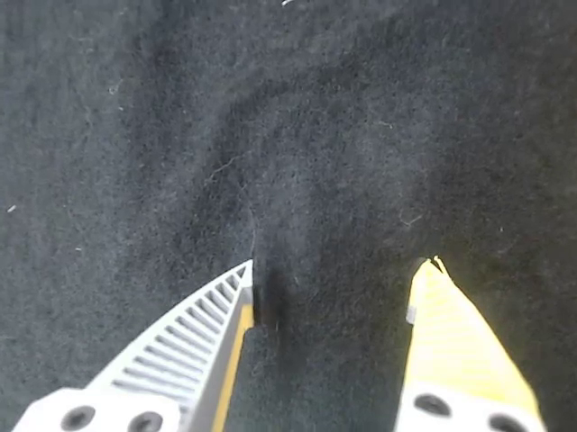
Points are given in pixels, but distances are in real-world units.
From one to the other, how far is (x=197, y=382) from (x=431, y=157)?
3.70 inches

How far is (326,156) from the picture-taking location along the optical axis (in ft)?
0.429

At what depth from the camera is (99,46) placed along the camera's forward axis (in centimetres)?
13.5

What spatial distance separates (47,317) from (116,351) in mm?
27

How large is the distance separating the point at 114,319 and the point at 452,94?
0.131m

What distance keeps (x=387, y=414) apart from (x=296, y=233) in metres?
0.065

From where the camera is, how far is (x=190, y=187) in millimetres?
135

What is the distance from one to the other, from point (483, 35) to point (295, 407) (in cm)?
13.1

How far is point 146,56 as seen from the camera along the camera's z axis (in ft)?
0.439

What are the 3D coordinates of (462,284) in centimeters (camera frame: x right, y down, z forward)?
(5.8, 2.3, 12.9)

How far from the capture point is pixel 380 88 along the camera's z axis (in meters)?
0.128

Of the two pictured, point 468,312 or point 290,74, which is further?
point 290,74

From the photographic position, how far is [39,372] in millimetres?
143

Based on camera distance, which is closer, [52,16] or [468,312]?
[468,312]

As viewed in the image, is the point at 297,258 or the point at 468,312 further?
the point at 297,258

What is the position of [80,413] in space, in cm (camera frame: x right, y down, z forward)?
(-3.4, 3.5, 7.0)

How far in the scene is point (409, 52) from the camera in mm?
127

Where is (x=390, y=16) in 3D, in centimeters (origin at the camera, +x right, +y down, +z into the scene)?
(3.5, -6.0, 12.7)

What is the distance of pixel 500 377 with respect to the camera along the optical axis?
3.13 inches

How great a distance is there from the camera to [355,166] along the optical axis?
13.0cm

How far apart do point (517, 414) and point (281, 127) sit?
96mm
